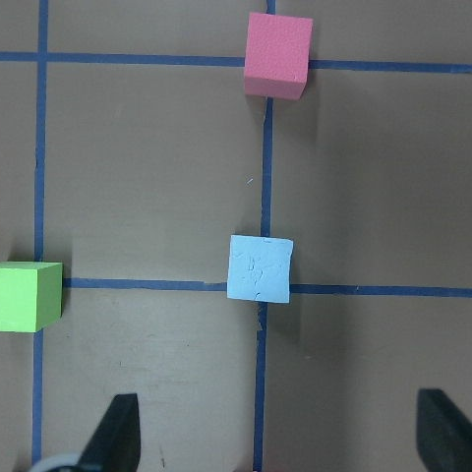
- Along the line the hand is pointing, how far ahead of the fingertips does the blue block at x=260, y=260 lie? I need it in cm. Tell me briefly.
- Still 26.9 cm.
